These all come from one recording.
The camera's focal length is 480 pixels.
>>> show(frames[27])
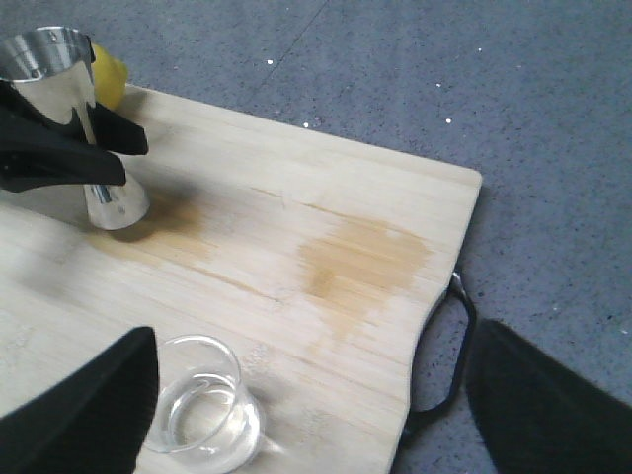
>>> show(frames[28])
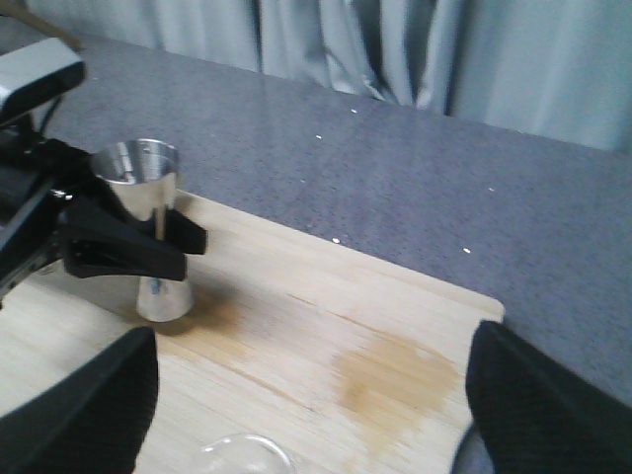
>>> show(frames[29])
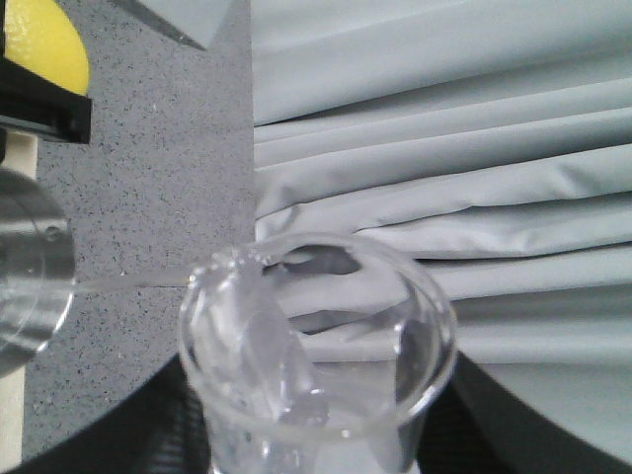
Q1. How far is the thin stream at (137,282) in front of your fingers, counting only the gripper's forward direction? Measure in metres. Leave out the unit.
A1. 0.239

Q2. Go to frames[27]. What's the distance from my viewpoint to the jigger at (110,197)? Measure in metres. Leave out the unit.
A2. 0.303

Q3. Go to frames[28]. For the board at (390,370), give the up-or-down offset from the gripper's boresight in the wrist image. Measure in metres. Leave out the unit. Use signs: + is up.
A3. -0.131

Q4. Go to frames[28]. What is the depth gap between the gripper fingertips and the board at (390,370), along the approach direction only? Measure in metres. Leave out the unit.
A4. 0.168

